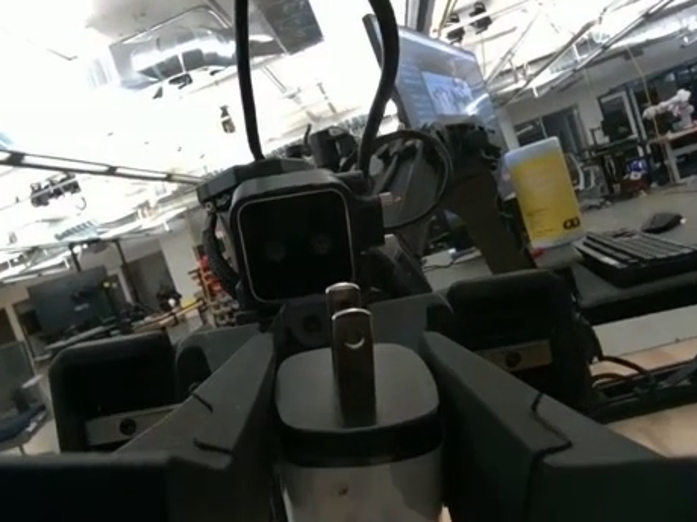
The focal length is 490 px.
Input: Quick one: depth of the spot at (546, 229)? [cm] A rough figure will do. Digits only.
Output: 101
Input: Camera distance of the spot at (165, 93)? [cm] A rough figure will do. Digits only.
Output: 405
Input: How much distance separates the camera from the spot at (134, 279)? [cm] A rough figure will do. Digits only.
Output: 480
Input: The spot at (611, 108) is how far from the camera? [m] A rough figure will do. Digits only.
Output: 4.97
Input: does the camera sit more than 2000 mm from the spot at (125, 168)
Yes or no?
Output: yes
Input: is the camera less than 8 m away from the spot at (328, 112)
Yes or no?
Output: yes
